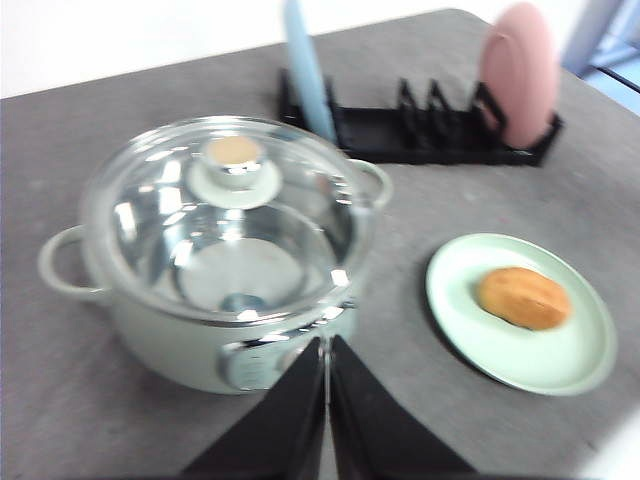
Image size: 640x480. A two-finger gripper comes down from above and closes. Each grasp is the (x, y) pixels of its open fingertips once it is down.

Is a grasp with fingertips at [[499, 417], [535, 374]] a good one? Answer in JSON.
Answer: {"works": false, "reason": "slips"}

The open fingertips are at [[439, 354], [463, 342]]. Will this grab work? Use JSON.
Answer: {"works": true}

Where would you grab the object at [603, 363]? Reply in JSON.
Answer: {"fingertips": [[483, 397], [518, 356]]}

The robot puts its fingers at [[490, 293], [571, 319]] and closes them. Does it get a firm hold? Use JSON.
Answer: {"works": false, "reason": "finger_hits_object"}

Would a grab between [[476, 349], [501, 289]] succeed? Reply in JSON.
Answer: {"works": false, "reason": "finger_hits_object"}

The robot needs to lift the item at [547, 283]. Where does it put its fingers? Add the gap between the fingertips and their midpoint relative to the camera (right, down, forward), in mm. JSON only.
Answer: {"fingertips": [[488, 321], [499, 264]], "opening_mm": 85, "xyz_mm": [182, 59, 513]}

